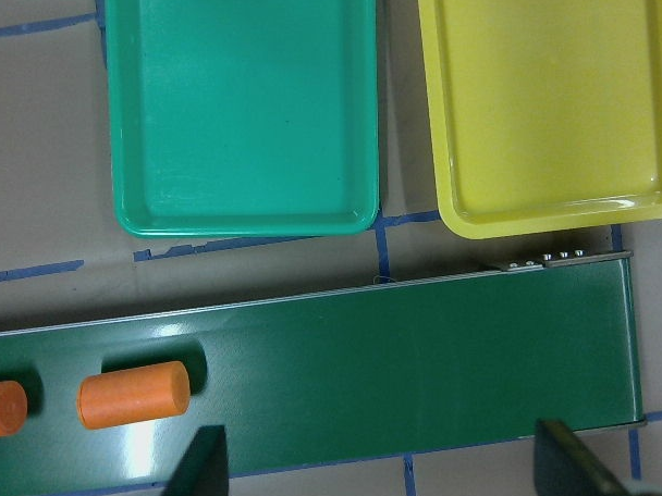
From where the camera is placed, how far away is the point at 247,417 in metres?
0.455

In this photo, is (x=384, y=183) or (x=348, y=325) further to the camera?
(x=384, y=183)

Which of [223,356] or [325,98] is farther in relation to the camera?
[325,98]

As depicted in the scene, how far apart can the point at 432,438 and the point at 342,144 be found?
28.9cm

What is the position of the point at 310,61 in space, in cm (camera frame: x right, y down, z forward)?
(-2.0, -18.3, 49.8)

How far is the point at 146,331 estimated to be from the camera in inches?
17.82

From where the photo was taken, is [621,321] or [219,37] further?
[219,37]

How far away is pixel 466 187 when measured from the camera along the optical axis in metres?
0.502

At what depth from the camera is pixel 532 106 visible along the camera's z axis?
1.628 feet

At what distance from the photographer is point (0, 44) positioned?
1.657ft

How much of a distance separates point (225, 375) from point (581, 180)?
0.391 metres

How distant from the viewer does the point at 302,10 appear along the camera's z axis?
49.5cm

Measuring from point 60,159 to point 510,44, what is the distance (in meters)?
0.460

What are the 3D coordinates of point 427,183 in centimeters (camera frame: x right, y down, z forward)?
(9.6, -6.5, 50.4)

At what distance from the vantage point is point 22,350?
454 mm

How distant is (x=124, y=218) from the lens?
488 millimetres

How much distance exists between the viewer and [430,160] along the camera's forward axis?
50.3 centimetres

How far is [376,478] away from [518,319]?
227mm

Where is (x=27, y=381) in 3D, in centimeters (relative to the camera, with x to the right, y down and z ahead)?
(-27.2, 12.0, 45.7)

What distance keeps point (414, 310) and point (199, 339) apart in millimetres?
192

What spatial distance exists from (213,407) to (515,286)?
28.8 centimetres
